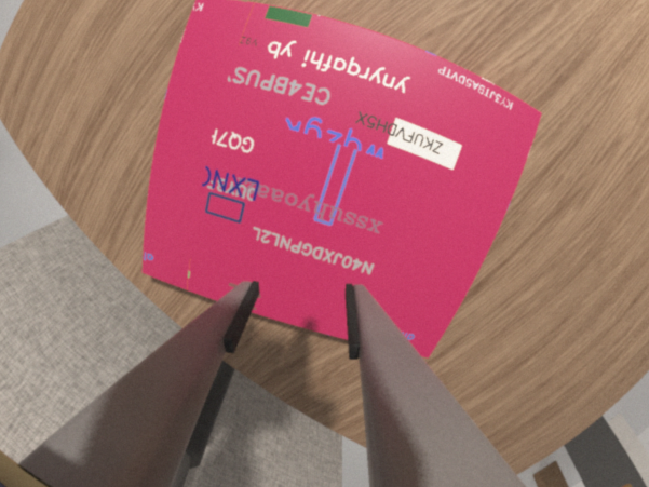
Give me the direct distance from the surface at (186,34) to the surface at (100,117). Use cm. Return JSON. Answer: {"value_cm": 9.8}
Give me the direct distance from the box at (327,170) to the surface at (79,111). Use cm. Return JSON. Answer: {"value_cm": 20.3}
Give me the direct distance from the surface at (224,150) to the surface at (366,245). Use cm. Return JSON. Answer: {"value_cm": 9.8}
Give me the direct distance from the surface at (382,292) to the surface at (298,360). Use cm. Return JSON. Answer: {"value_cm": 10.0}
